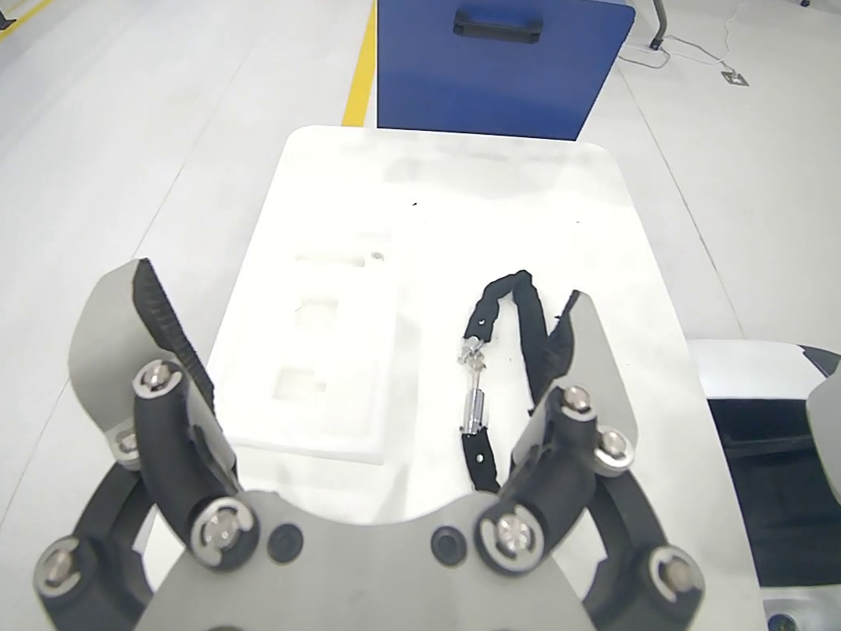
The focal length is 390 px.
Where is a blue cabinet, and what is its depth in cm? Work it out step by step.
Pixel: (496, 59)
Edge pixels: (377, 9), (630, 26)
Size in the image = sqrt((630 - 377)**2 + (26 - 9)**2) = 254 px
Actual size ~ 40.7 cm
Distance = focal length * actual size / size in the image = 390 * 40.7 / 254 = 62.5 cm
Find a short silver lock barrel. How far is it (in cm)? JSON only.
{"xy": [472, 406], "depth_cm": 43.0}
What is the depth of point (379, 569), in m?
0.055
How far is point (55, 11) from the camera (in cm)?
246.9
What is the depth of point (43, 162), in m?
1.588
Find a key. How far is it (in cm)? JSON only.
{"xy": [472, 356], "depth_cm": 47.0}
